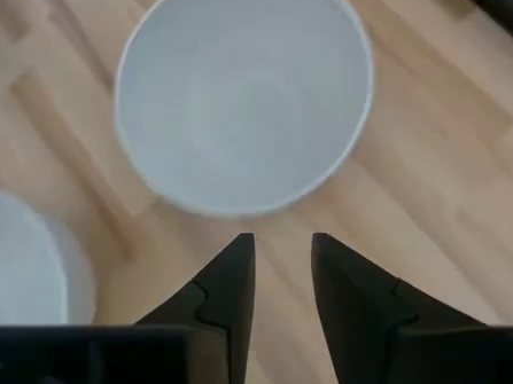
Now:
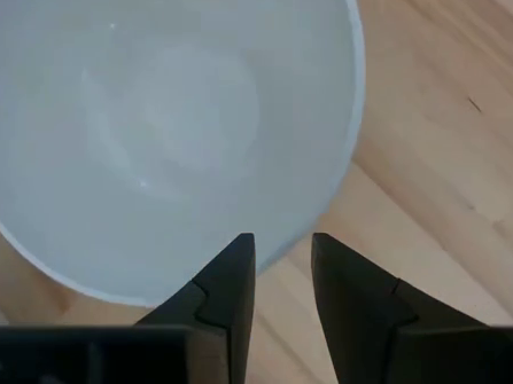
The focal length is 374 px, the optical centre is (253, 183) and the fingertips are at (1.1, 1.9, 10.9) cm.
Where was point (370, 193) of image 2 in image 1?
[369, 185]
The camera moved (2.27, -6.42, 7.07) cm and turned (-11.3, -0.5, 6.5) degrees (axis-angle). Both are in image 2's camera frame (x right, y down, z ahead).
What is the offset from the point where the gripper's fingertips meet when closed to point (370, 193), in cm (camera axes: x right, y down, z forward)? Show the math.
Match in image 1: (369, 185)
Lens distortion: small
Corrected for the turn = (369, 185) rotated by (11.3, 0.5, -6.5) degrees = (370, 97)
Shift in y = 97 - 193 = -96 px
Pixels from centre = 97 - 183 = -86 px
Depth = (focal length · move down - pixels from centre · move ahead) / shift = (374 · (-6.42) - (-86) · 7.07) / (-96) = (-2401.08 - (-608.02)) / (-96) = -1793.06 / (-96) = 18.7 cm
Right of the camera = (x - centre x) · depth / focal length = (370 - 253) · 18.7 / 374 = 5.9 cm
Down from the camera = (y - centre y) · depth / focal length = (193 - 183) · 18.7 / 374 = 0.5 cm
From the fingertips = (right, down, depth) - fingertips = (5.9, 0.5, 18.7) - (1.1, 1.9, 10.9) = (4.8, -1.4, 7.8) cm
If I closed now, would that point be between the fingertips? no
